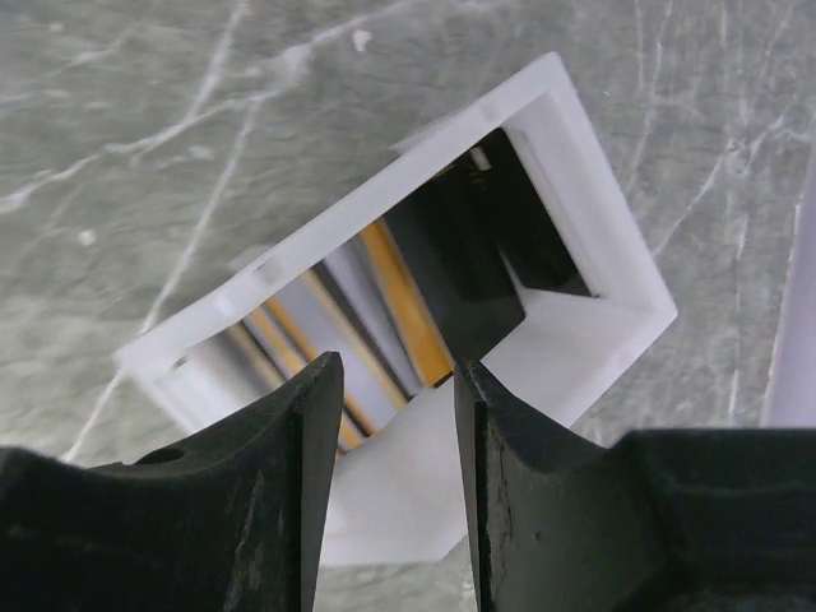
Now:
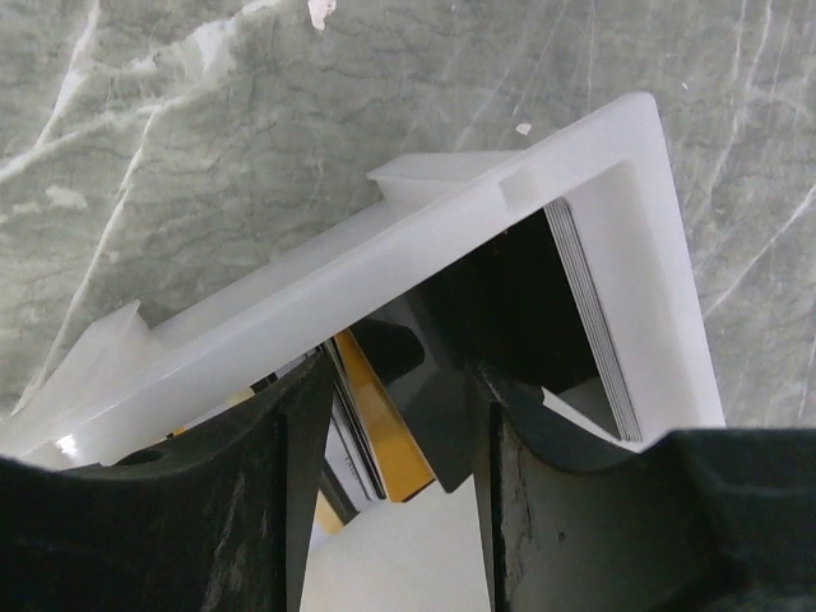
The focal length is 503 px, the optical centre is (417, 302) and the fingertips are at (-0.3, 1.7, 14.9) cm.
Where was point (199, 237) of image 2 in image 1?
[282, 184]
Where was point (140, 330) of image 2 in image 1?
[242, 245]
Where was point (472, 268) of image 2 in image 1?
[467, 201]
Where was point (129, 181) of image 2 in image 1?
[240, 144]
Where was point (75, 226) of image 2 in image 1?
[206, 172]
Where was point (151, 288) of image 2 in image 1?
[250, 217]
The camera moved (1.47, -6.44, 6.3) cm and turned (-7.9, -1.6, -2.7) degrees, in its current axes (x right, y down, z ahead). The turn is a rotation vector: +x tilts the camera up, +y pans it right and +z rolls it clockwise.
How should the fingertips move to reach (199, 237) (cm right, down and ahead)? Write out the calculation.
In image 1: (282, 184)
Lens distortion: small
Corrected for the turn = (282, 184) rotated by (7.9, 1.6, 2.7) degrees = (299, 103)
Parallax in y = 103 - 237 = -134 px
Pixels from centre = 103 - 302 = -199 px
Depth = (focal length * move down - pixels from centre * move ahead) / parallax = (503 * (-6.44) - (-199) * 6.3) / (-134) = (-3239.32 - (-1253.7)) / (-134) = -1985.62 / (-134) = 14.8 cm
Right of the camera = (x - centre x) * depth / focal length = (199 - 417) * 14.8 / 503 = -6.4 cm
Down from the camera = (y - centre y) * depth / focal length = (237 - 302) * 14.8 / 503 = -1.9 cm
Offset = (right, down, depth) - fingertips = (-6.4, -1.9, 14.8) - (-0.3, 1.7, 14.9) = (-6.1, -3.6, -0.1) cm
Between the fingers? no
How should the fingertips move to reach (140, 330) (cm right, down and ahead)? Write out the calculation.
In image 1: (242, 245)
Lens distortion: small
Corrected for the turn = (242, 245) rotated by (7.9, 1.6, 2.7) degrees = (258, 166)
Parallax in y = 166 - 330 = -164 px
Pixels from centre = 166 - 302 = -136 px
Depth = (focal length * move down - pixels from centre * move ahead) / parallax = (503 * (-6.44) - (-136) * 6.3) / (-164) = (-3239.32 - (-856.8)) / (-164) = -2382.52 / (-164) = 14.5 cm
Right of the camera = (x - centre x) * depth / focal length = (140 - 417) * 14.5 / 503 = -8.0 cm
Down from the camera = (y - centre y) * depth / focal length = (330 - 302) * 14.5 / 503 = 0.8 cm
Offset = (right, down, depth) - fingertips = (-8.0, 0.8, 14.5) - (-0.3, 1.7, 14.9) = (-7.7, -0.9, -0.4) cm
Between the fingers? no
